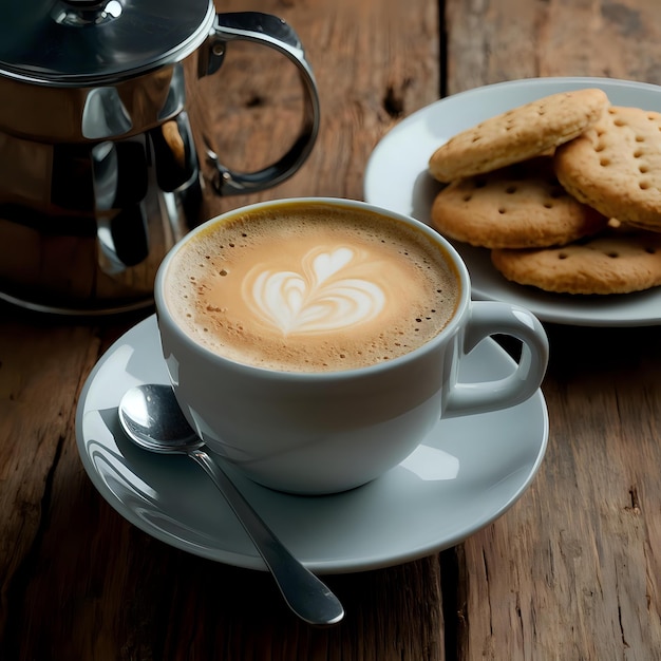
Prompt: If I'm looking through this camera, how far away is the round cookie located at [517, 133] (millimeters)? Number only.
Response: 544

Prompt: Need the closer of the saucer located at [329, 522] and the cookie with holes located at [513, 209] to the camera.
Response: saucer

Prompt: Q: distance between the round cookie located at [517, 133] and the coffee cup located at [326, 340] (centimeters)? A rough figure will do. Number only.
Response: 16

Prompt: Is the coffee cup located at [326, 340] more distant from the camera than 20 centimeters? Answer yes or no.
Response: yes

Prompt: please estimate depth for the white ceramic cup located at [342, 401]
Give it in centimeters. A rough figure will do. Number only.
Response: 40

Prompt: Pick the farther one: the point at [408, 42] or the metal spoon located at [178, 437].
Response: point at [408, 42]

